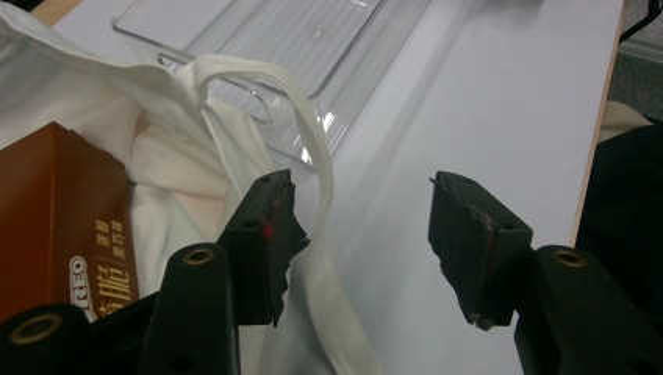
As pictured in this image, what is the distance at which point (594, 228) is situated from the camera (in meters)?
0.29

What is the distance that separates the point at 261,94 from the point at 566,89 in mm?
242

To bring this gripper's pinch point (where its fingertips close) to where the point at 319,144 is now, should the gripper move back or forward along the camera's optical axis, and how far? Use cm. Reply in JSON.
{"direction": "forward", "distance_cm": 3.0}

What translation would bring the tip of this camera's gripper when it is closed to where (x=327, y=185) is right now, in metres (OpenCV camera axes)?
(-0.011, -0.009, 0.040)

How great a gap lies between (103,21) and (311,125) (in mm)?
341

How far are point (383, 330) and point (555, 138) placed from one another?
0.602 ft

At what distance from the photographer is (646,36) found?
3.673 feet

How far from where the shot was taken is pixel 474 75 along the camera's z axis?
27.5 centimetres

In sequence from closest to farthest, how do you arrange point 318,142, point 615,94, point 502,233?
1. point 502,233
2. point 318,142
3. point 615,94

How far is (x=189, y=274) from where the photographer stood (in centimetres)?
6.6

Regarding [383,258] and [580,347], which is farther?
[383,258]

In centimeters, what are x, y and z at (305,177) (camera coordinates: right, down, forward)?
(-1.9, -0.8, 24.5)

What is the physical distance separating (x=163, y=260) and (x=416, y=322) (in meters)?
0.16

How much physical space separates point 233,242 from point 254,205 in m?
0.01

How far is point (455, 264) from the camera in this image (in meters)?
0.09

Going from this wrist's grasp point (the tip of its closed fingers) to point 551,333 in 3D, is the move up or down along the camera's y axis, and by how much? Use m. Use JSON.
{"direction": "down", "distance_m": 0.018}

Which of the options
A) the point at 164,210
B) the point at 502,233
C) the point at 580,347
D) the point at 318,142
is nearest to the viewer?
the point at 580,347

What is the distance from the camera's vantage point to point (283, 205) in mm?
95

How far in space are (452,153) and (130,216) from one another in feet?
0.73

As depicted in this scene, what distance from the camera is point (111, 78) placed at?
0.609 ft

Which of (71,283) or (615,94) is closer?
(71,283)

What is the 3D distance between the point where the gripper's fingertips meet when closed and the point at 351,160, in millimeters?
138

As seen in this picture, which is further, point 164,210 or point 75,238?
point 164,210

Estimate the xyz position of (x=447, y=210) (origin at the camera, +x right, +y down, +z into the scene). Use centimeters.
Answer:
(3.2, 0.6, 9.3)

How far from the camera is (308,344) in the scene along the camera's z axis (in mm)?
193

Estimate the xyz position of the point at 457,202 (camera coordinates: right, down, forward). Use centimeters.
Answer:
(3.2, 0.4, 8.8)

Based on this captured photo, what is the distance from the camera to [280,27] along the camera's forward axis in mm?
321
